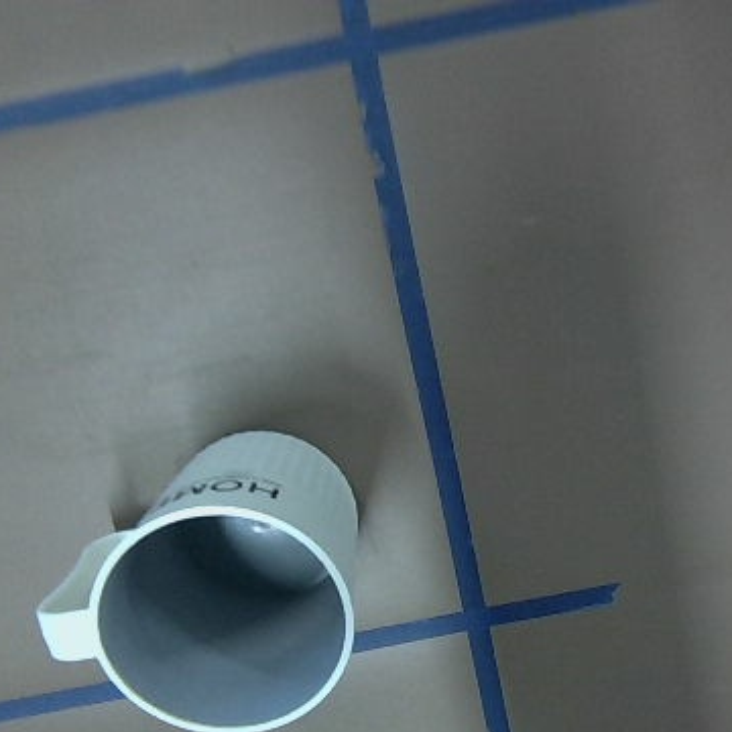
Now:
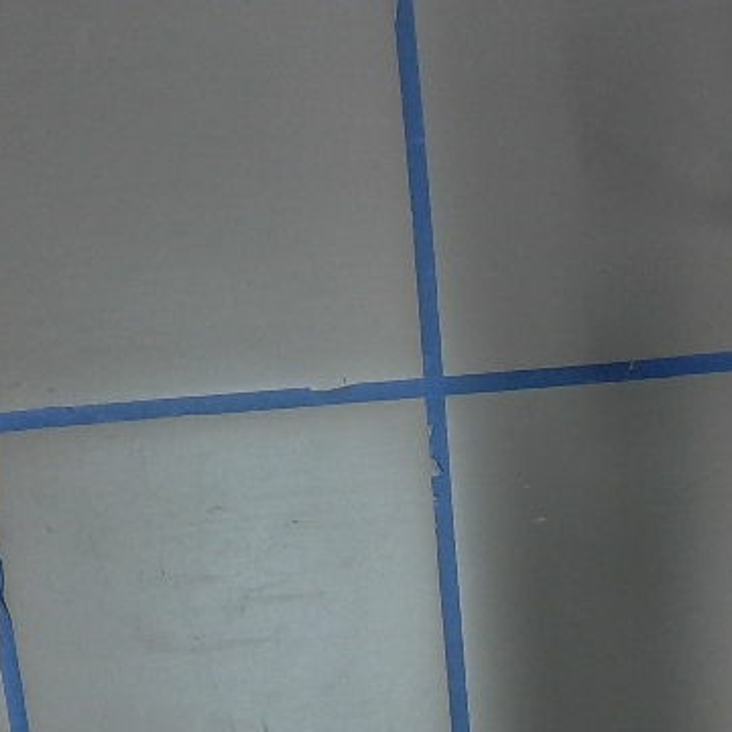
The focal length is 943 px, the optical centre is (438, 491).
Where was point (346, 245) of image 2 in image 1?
out of view
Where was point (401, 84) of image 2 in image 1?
out of view
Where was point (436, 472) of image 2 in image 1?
[379, 170]
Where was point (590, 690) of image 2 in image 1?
[618, 440]
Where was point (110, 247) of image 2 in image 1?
out of view
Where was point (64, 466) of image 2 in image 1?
out of view
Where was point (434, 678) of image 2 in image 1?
[412, 450]
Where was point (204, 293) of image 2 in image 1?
out of view
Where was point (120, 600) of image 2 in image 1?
out of view
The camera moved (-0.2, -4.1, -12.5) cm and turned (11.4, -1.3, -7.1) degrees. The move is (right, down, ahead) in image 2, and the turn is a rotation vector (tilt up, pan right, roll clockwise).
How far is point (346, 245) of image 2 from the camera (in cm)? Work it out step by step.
In image 1: out of view, so can't triangulate
Estimated depth ≈ 47.1 cm
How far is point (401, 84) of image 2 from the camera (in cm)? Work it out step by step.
In image 1: out of view, so can't triangulate
Estimated depth ≈ 45.9 cm
